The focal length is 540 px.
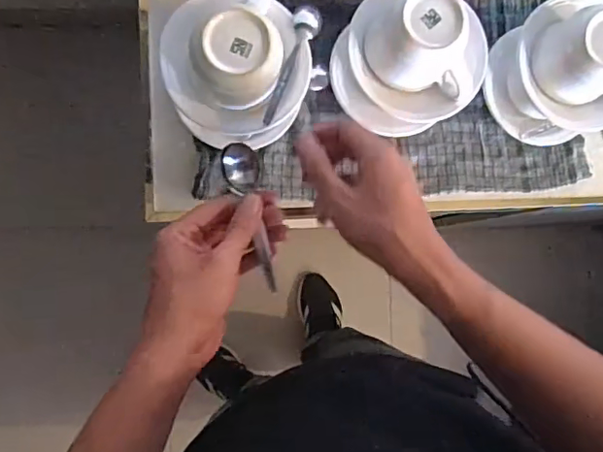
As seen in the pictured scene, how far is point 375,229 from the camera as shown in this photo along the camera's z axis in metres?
0.405

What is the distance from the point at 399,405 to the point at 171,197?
31.8 cm

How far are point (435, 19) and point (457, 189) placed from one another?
212mm

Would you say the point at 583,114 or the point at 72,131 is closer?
the point at 583,114

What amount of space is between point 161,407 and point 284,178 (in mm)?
291

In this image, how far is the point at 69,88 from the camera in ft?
5.103

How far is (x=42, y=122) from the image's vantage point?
62.62 inches

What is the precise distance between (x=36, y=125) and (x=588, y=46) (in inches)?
59.55

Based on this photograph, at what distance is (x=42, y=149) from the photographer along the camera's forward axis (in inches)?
63.71

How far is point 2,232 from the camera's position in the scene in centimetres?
166.1

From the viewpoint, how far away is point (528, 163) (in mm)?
644

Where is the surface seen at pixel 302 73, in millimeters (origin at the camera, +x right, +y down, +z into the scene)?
(1, -146, 521)

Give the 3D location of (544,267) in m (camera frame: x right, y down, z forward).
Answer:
(0.752, 0.128, 1.687)

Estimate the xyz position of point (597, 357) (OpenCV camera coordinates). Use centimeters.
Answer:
(21.2, 9.4, 39.0)

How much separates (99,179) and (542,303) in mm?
1430

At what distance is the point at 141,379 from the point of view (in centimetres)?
38.5

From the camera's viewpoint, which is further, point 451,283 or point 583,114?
point 583,114

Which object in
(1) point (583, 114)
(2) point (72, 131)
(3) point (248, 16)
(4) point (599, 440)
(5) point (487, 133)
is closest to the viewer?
(4) point (599, 440)

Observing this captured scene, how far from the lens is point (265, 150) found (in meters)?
0.603

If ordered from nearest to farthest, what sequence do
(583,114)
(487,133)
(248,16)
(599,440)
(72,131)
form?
(599,440), (248,16), (583,114), (487,133), (72,131)

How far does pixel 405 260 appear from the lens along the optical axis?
1.290 ft

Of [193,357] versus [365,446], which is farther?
[365,446]

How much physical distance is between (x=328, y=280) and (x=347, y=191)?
106.5 centimetres
